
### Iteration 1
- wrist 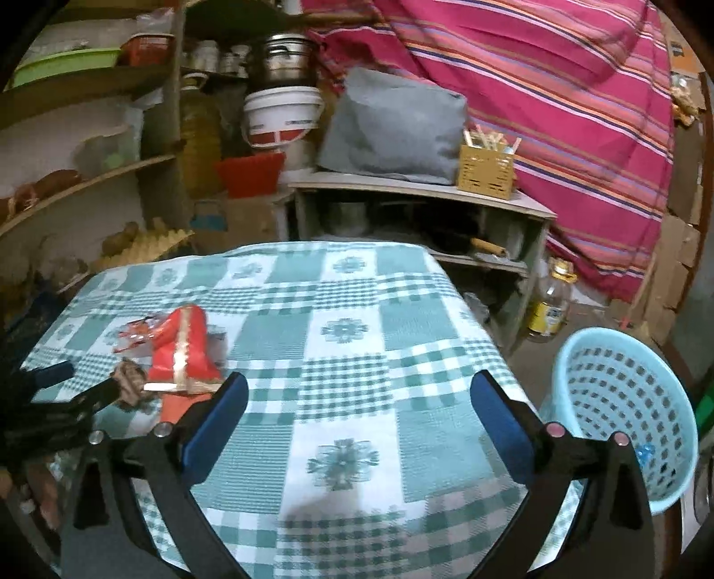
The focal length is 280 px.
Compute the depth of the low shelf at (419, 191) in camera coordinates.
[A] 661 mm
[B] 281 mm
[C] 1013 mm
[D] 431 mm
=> A
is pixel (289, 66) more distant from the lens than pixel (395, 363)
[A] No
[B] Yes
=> B
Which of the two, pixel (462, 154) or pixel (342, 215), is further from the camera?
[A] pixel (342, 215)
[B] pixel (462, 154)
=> A
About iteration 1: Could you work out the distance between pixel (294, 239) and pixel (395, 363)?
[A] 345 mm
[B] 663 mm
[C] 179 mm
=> B

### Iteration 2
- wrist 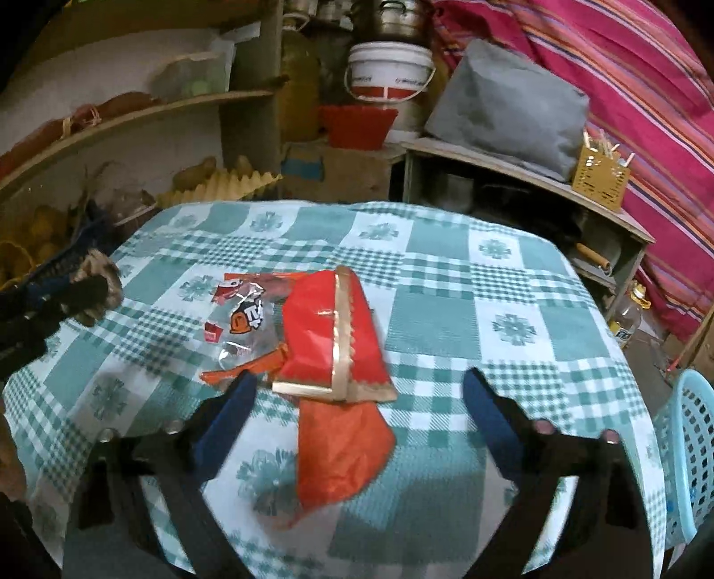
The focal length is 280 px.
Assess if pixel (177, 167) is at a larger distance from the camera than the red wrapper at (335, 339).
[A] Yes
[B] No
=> A
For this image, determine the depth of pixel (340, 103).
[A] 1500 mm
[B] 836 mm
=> B
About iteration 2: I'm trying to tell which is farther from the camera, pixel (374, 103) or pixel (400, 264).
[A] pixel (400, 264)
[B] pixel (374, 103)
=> B
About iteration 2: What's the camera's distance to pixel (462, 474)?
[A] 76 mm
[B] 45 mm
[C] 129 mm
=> C
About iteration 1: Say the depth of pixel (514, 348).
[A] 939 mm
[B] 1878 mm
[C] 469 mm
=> A
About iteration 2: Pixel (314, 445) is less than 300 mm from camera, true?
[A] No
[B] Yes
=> B
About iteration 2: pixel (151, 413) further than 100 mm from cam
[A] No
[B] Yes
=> B
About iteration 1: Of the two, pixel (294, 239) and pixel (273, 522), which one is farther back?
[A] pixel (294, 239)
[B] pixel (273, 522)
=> A
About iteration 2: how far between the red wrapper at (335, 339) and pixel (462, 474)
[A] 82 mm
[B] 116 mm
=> B
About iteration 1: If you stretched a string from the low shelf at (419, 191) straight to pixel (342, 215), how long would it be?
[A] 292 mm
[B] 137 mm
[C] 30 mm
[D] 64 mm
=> A
